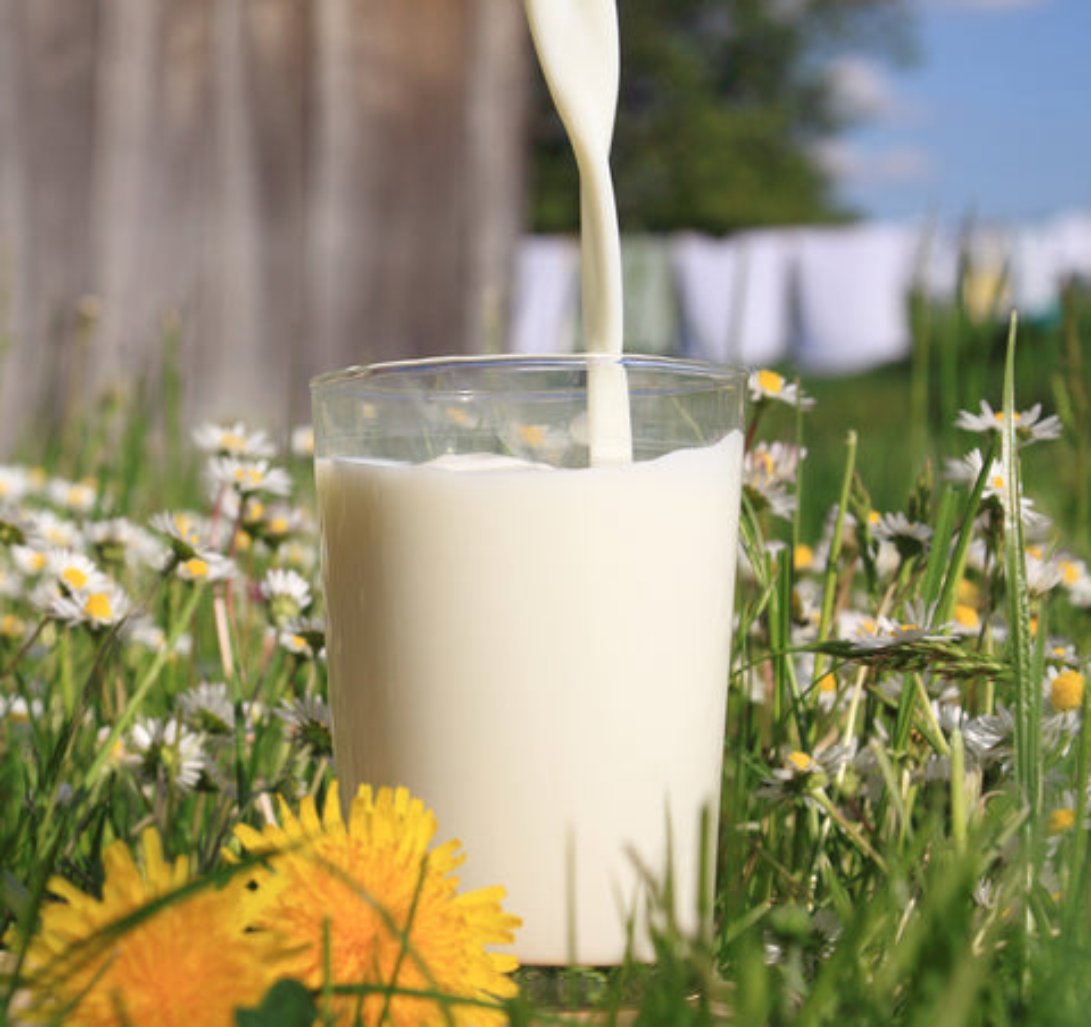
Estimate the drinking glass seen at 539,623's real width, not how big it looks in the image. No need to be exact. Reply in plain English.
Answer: Around 70 millimeters, I'd say.
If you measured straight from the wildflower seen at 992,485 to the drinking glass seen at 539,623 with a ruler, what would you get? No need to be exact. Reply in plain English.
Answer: Just about 103 millimeters.
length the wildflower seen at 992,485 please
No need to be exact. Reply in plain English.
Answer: It comes to about 22 millimeters.
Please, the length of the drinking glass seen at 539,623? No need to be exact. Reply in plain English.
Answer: I'd say 106 millimeters.
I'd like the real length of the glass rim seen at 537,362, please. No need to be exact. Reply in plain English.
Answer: It's about 76 millimeters long.
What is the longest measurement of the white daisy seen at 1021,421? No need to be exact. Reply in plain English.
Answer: Roughly 21 millimeters.
